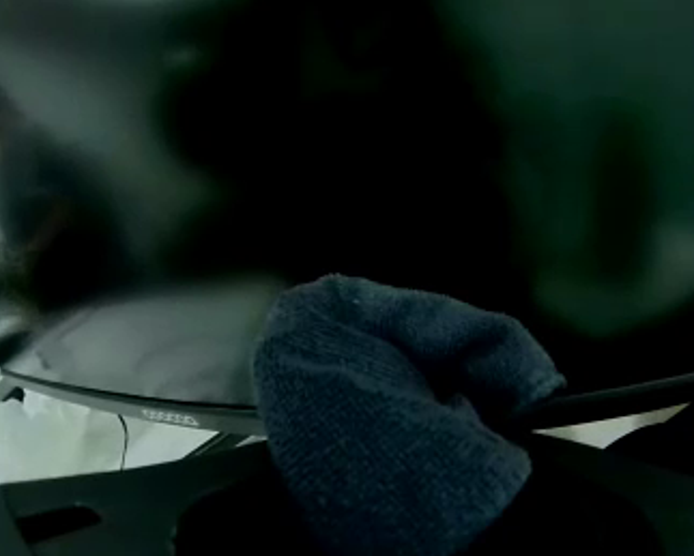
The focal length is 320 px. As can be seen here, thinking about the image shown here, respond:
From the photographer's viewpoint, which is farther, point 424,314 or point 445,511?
point 424,314

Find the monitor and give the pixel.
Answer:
[377,44]

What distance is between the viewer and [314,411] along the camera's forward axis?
88mm

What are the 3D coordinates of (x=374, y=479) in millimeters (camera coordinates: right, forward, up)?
(5, 77, -52)

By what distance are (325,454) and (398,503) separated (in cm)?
2.3

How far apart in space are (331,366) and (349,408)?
0.045 ft

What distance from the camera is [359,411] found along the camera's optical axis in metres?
0.09

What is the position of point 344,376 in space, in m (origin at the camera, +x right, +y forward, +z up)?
(-0.001, 0.091, -0.028)

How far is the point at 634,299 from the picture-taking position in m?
0.08

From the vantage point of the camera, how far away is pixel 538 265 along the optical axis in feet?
0.27

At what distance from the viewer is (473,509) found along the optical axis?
0.07m

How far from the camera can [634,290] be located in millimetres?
77

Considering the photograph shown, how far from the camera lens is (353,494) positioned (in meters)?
0.08

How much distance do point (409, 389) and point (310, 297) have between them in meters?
0.04

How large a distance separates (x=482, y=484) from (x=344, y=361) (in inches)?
2.02

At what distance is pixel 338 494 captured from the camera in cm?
7.8

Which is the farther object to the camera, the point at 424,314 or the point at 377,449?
the point at 424,314

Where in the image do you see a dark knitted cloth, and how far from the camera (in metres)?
[377,430], 0.083 metres
